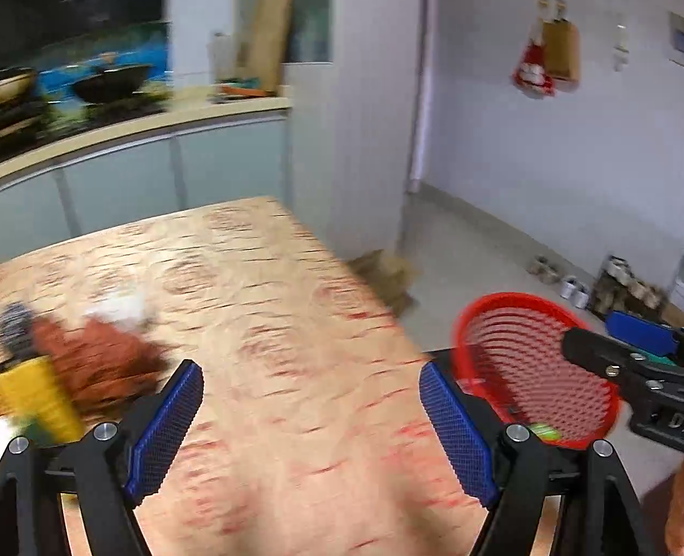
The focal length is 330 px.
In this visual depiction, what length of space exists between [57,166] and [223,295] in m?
0.796

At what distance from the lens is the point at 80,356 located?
16.2 cm

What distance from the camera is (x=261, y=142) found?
1.001 meters

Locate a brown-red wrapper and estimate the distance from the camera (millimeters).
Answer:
(104, 358), 175 millimeters

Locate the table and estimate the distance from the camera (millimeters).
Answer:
[283,272], 352 millimeters

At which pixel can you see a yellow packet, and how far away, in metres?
[34, 402], 0.128 metres

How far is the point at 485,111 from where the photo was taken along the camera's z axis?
176.8 centimetres

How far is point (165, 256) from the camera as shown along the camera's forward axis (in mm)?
363

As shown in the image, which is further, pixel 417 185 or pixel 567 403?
pixel 417 185

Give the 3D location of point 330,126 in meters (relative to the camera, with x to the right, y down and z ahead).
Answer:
(-0.026, -0.422, 0.862)

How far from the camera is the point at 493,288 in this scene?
1521mm

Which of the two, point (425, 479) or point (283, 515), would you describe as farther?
point (425, 479)

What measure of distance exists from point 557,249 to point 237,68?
1950 millimetres

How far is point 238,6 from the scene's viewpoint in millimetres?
1058

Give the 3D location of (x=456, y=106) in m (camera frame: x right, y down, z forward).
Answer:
(0.784, -1.133, 1.924)

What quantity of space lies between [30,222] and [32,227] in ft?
0.059

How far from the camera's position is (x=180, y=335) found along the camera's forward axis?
26.4 centimetres

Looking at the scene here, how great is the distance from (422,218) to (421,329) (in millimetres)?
1033

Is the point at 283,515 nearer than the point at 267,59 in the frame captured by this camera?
Yes

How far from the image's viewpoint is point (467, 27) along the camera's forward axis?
1.561 meters

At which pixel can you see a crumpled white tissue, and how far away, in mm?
(120,307), 247 mm
